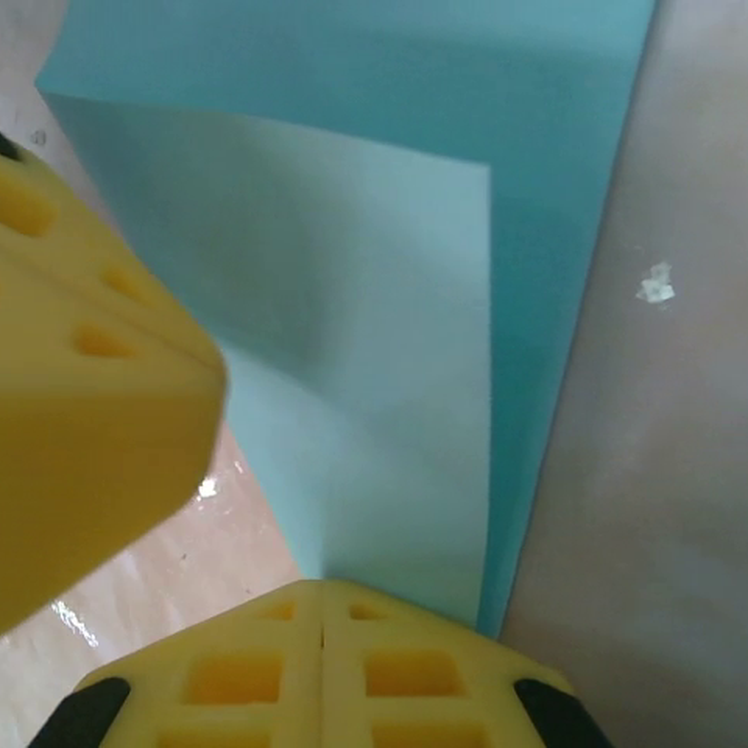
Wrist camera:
> What horizontal-and-vertical displacement aligns the gripper with the thin turquoise-blue paper sheet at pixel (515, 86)?
(A) 2cm to the right and 7cm down
(B) 2cm to the right and 7cm up
(C) 2cm to the left and 7cm down
(D) 2cm to the left and 7cm up
(B)
